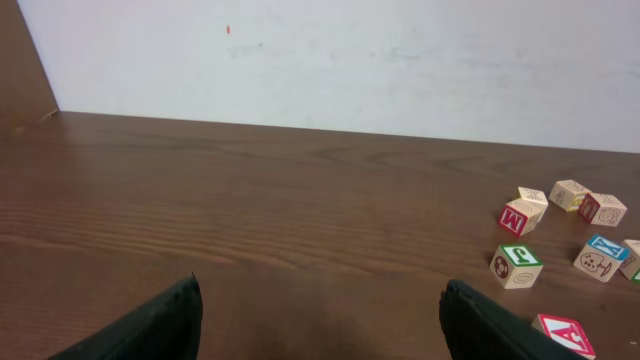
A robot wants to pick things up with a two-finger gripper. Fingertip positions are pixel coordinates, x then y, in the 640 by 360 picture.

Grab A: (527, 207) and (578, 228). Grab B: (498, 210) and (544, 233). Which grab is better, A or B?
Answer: B

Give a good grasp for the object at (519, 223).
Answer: [[499, 207], [548, 228]]

